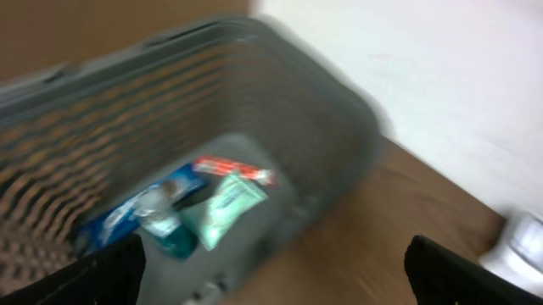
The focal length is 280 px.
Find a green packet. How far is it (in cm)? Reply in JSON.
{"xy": [209, 217], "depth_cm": 45.3}
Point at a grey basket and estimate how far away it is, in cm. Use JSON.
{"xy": [104, 119], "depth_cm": 36.0}
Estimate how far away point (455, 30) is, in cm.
46.1
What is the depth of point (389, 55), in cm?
56.4
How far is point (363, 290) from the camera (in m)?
0.479
